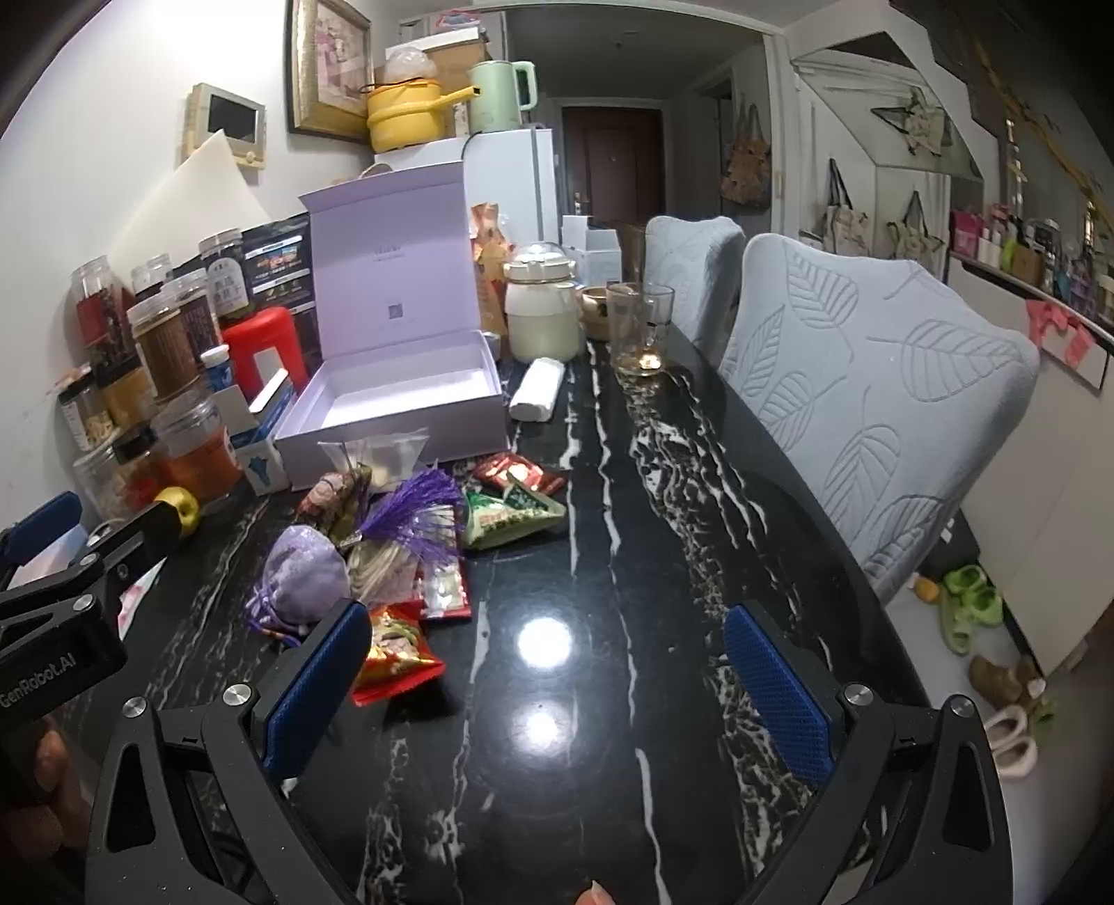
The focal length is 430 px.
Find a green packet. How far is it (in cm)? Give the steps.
Location: (496, 523)
Edge pixels: (466, 523), (550, 499)
Apparent size = √((550 - 466)² + (523 - 499)²) = 87 px
Real size ≈ 6.2 cm
Depth = focal length × real size / apparent size = 430 × 6.2 / 87 = 30.6 cm
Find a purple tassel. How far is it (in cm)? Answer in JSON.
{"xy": [408, 516], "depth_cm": 26.1}
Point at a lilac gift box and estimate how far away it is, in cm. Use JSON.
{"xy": [408, 356], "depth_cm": 53.7}
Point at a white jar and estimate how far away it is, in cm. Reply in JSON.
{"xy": [543, 315], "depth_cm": 51.2}
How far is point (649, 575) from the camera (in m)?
0.270
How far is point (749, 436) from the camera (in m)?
0.403
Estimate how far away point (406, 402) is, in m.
0.496
